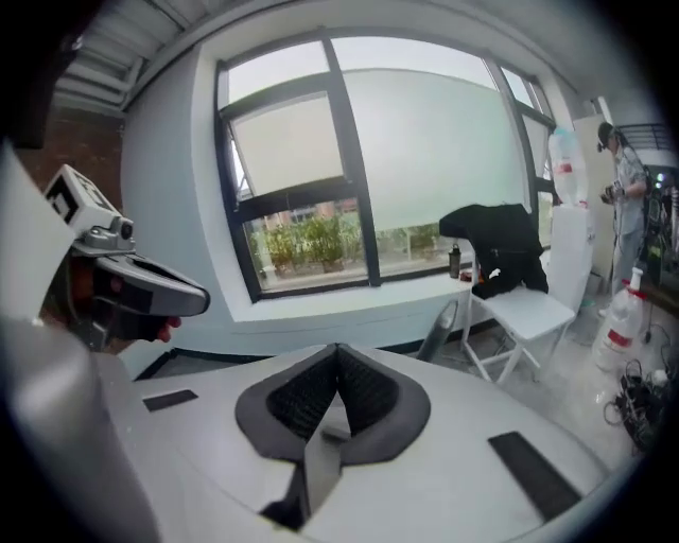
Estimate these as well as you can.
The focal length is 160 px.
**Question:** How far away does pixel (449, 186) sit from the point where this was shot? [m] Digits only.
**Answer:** 0.928

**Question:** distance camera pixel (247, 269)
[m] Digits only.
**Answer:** 1.102

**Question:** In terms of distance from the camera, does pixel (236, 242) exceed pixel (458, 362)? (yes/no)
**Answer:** yes

